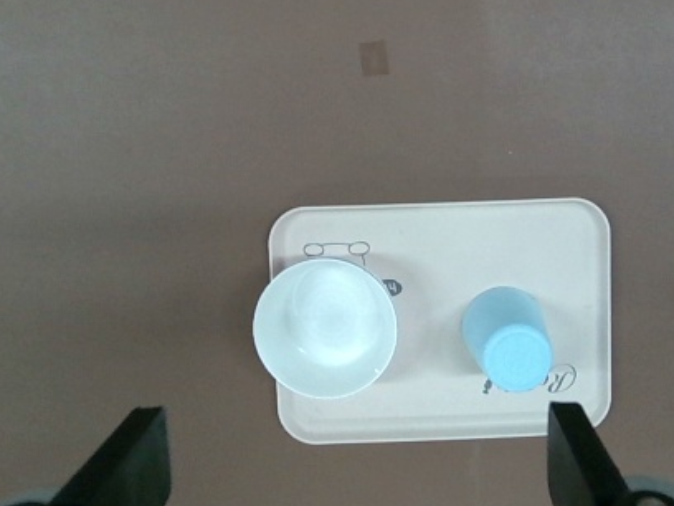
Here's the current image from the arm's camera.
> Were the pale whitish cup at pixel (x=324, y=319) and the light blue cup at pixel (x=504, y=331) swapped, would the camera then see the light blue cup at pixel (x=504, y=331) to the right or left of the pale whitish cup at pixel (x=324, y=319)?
Left
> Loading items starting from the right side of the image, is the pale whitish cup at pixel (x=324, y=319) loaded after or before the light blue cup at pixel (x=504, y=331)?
After
